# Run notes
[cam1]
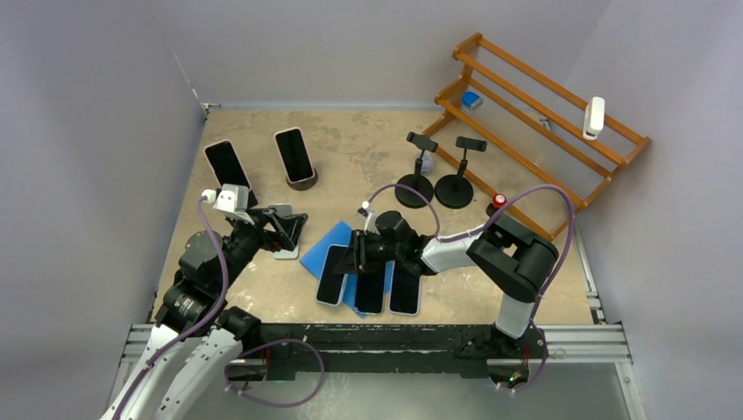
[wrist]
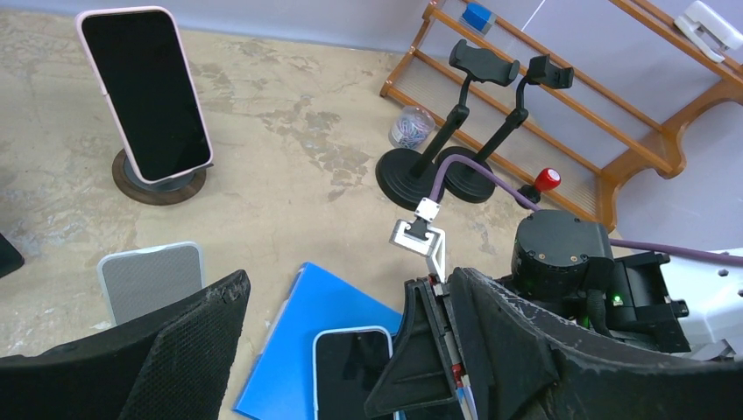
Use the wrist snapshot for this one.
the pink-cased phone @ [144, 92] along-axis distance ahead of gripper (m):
0.221
